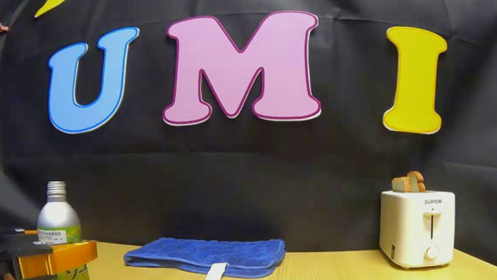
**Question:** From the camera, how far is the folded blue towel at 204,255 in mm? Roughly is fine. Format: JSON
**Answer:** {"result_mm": 570}

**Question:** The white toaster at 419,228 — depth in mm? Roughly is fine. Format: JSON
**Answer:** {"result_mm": 416}

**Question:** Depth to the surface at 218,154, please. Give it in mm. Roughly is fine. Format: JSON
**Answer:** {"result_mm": 659}

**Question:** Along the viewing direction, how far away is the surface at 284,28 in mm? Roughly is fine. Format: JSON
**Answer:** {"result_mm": 627}

